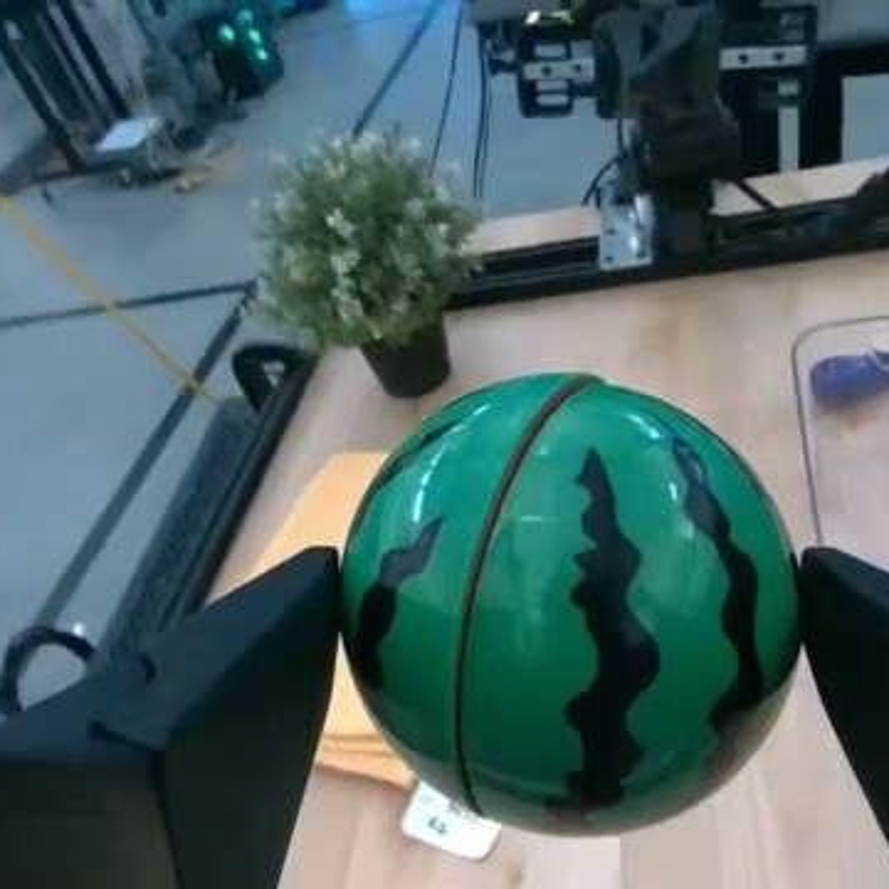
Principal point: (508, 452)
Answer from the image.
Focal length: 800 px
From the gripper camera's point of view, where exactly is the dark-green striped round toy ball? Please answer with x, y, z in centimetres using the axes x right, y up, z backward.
(0.7, -1.8, -8.7)
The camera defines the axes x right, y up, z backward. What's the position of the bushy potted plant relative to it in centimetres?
(-9.9, 15.9, -56.3)
